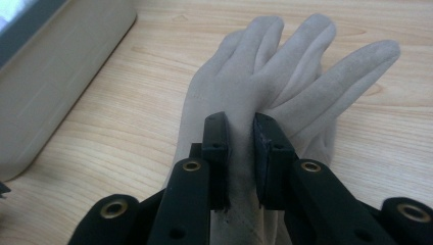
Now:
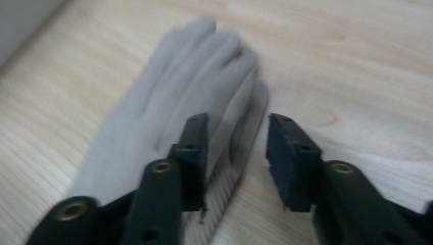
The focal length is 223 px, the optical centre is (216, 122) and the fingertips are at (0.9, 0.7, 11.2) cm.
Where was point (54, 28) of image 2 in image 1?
[112, 64]
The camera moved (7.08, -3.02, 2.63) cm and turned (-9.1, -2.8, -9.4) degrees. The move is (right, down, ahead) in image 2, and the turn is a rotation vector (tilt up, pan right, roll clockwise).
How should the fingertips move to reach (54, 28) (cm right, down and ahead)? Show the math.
Same point in image 1: (112, 64)
Lens distortion: small
With the camera's turn undone = (112, 64) rotated by (9.1, 2.8, 9.4) degrees = (133, 10)
Disparity in x = 133 - 54 = 79 px
Pixels from centre = 133 - 216 = -83 px
Depth = (focal length · move right - pixels from centre · move ahead) / disparity = (223 · 7.08 - (-83) · 2.63) / 79 = (1578.84 - (-218.29)) / 79 = 1797.13 / 79 = 22.7 cm
Right of the camera ≈ -16.6 cm
Down from the camera ≈ -9.8 cm
From the fingertips = (right, down, depth) - fingertips = (-16.6, -9.8, 22.7) - (0.9, 0.7, 11.2) = (-17.5, -10.5, 11.5) cm
Would the fingertips close on that exact spot? no
